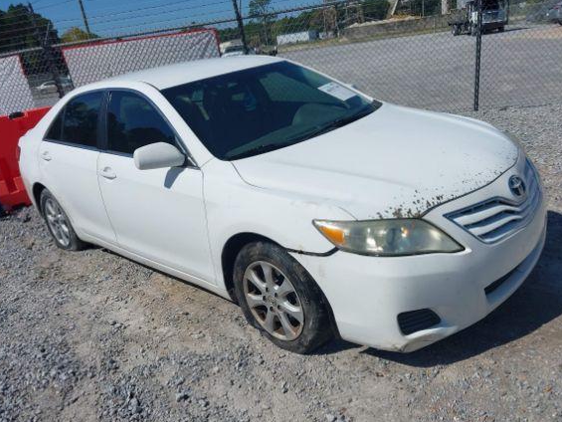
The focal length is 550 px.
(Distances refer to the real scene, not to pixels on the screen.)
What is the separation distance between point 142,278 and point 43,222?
208 cm

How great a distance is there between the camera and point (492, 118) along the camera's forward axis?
752 centimetres

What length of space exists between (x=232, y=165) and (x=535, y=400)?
200 centimetres

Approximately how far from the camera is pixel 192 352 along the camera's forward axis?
11.2 feet

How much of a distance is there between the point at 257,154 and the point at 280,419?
1516mm

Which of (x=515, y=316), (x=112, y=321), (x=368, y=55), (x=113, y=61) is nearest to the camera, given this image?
(x=515, y=316)

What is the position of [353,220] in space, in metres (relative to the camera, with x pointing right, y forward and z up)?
(0.35, 2.68, -0.05)

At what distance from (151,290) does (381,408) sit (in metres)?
2.25

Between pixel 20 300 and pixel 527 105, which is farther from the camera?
pixel 527 105

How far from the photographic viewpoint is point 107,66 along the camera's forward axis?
32.3ft

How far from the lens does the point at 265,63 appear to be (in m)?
4.35

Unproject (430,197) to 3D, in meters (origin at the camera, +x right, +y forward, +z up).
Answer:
(0.74, 2.73, 0.07)

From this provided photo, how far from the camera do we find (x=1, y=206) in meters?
6.70

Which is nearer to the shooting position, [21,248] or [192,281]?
[192,281]

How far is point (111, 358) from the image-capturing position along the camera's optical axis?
11.4 feet

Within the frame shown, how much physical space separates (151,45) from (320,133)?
7.04 meters

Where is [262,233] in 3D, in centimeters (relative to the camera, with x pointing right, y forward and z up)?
(-10, 295, -12)

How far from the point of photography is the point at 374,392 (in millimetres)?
2826

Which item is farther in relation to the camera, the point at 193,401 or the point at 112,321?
the point at 112,321

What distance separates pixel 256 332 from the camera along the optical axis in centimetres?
351

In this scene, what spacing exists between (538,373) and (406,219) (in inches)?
40.7

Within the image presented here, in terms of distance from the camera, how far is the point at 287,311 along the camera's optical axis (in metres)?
3.07

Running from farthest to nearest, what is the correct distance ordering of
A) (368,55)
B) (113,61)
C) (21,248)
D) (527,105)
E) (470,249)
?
(368,55), (113,61), (527,105), (21,248), (470,249)
